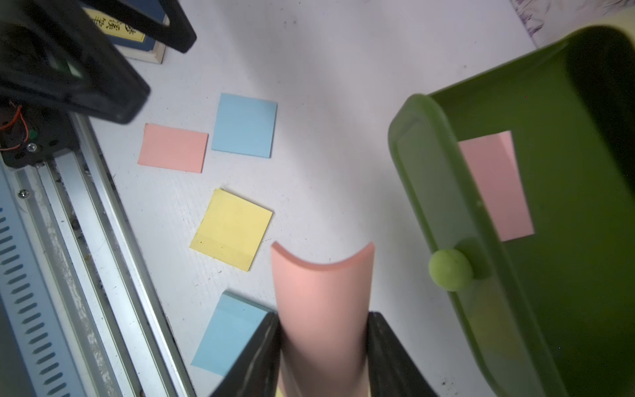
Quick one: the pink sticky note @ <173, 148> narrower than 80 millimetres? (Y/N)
Y
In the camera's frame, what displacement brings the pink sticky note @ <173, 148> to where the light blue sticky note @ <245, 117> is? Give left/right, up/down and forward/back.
right 90 millimetres; up 42 millimetres; forward 16 millimetres
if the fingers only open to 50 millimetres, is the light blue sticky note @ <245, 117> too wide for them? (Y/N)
Y
